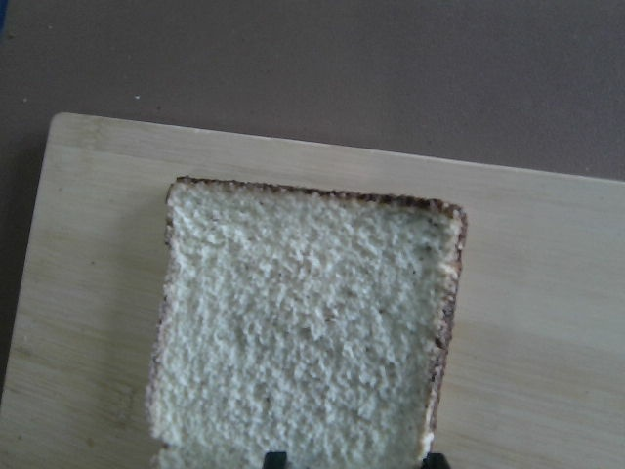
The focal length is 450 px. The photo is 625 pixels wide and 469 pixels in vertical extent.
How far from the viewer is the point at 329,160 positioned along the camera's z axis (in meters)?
0.18

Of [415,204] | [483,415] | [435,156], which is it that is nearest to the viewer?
[415,204]

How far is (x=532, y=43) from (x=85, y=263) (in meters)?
0.20

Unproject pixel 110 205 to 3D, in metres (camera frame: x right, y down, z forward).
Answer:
(-0.088, -0.012, 0.197)

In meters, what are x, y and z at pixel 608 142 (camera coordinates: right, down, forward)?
(0.105, -0.032, 0.160)

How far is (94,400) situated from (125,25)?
6.85 inches

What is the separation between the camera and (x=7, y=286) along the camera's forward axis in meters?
0.23

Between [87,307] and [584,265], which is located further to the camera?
[87,307]

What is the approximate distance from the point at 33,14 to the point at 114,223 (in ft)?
0.43

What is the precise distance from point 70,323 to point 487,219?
17.8cm

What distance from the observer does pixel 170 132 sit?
194 mm

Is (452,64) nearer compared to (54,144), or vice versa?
(452,64)

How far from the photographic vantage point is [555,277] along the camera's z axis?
151mm

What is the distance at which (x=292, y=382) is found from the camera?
0.446 ft

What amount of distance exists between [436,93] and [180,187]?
0.10 metres

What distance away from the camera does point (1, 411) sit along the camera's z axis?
204 millimetres

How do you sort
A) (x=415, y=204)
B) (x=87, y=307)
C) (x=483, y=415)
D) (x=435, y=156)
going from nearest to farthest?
(x=415, y=204)
(x=483, y=415)
(x=435, y=156)
(x=87, y=307)

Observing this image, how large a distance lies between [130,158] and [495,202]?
150mm

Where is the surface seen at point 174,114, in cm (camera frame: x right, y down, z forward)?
(-6.4, -5.5, 20.9)

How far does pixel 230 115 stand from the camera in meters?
0.20

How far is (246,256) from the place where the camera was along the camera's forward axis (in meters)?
0.14

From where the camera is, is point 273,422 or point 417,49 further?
point 417,49

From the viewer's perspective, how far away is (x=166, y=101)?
21.1cm
